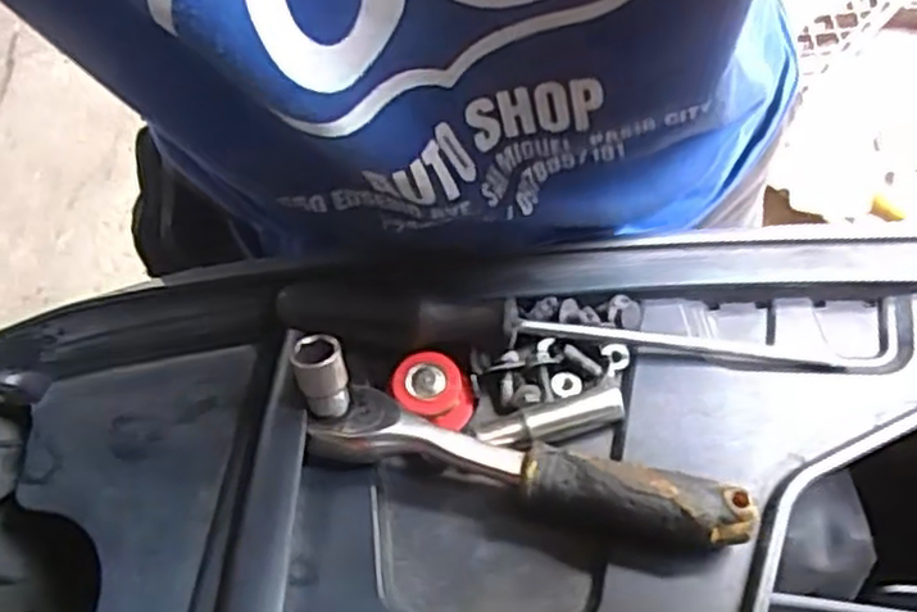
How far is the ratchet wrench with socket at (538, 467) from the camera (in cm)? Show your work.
Opposite edges: (292, 371), (748, 540)
Real size across the view ≈ 18.8 cm
Size in the image = √((748 − 292)² + (540 − 371)²) = 486 px
Focal length ≈ 880 px
Depth = focal length × real size ÷ size in the image = 880 × 18.8 ÷ 486 = 34.0 cm
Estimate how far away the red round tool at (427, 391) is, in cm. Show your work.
Opposite edges: (394, 369), (475, 409)
Real size across the view ≈ 3.8 cm
Size in the image = √((475 − 394)² + (409 − 369)²) = 90 px
Depth = focal length × real size ÷ size in the image = 880 × 3.8 ÷ 90 = 37.2 cm
